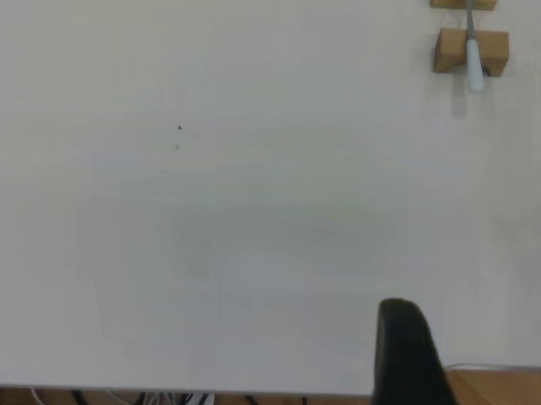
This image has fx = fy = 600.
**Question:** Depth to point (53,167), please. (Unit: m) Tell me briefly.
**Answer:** The camera sees point (53,167) at a depth of 0.552 m.

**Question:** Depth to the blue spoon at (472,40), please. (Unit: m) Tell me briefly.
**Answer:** The camera sees the blue spoon at (472,40) at a depth of 0.535 m.

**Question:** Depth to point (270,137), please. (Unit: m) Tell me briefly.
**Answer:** The camera sees point (270,137) at a depth of 0.551 m.

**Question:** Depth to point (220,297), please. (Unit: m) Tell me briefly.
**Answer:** The camera sees point (220,297) at a depth of 0.487 m.

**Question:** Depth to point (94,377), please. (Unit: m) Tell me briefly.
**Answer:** The camera sees point (94,377) at a depth of 0.466 m.

